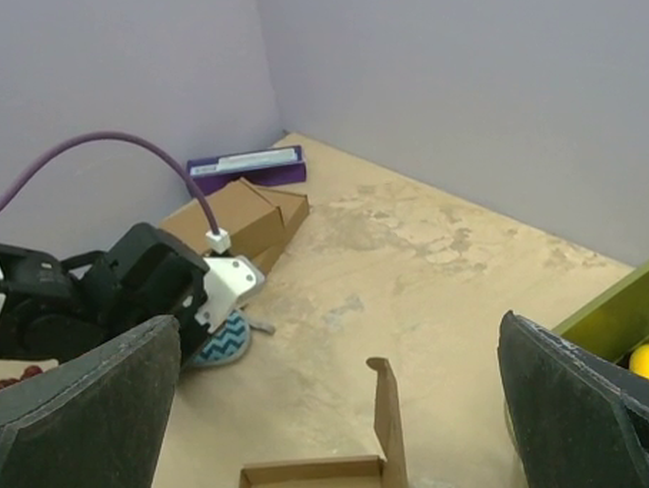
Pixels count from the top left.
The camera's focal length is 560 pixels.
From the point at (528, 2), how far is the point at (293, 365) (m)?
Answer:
I'd say 0.470 metres.
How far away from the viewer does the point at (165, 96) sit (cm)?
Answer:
Approximately 83.8 centimetres.
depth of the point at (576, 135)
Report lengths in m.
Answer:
It's roughly 0.637 metres from the lens.
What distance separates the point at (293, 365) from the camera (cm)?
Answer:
The point at (293, 365) sits about 64.2 centimetres away.
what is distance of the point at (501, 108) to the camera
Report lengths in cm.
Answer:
I'd say 68.8 centimetres.
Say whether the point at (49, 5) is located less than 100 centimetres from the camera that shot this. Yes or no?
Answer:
Yes
